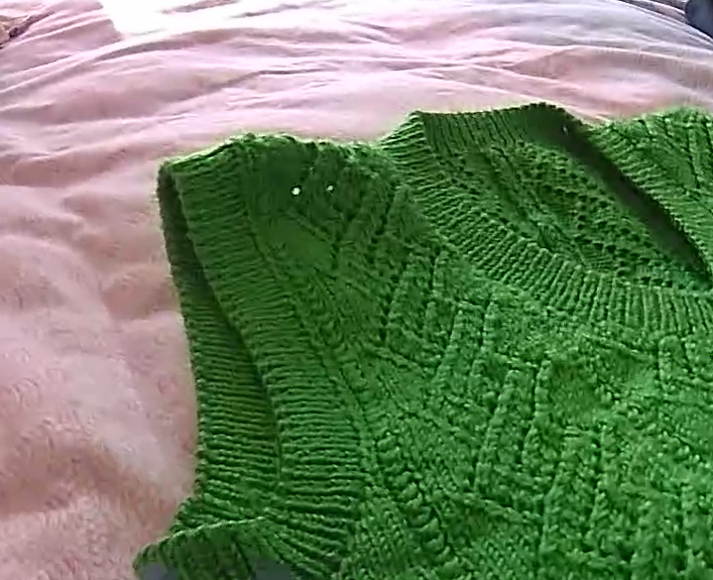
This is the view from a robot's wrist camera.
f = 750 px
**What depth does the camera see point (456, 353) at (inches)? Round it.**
around 9 inches

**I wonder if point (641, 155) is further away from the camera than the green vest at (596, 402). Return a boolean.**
true

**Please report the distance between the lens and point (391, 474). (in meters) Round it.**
around 0.19 meters

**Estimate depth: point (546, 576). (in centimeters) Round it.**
around 16 centimeters

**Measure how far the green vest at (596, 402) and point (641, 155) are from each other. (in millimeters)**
around 188 millimeters

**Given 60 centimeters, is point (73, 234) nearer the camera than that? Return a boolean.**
true

